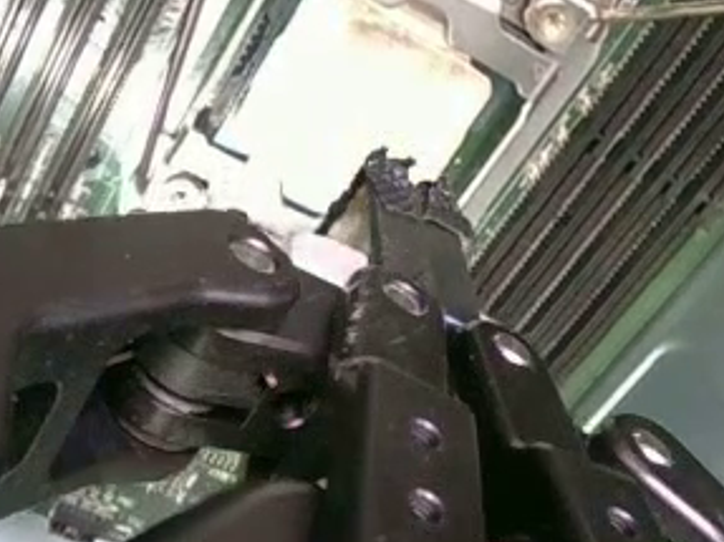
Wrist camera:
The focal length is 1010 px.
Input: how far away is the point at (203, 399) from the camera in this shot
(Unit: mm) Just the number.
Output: 108
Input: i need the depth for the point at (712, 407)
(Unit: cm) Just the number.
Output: 21.6
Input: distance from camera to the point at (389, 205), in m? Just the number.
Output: 0.153
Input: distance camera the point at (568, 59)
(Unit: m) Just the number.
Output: 0.205
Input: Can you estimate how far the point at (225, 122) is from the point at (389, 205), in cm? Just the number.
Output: 6.3
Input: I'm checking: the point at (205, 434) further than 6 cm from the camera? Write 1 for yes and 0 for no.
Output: 1
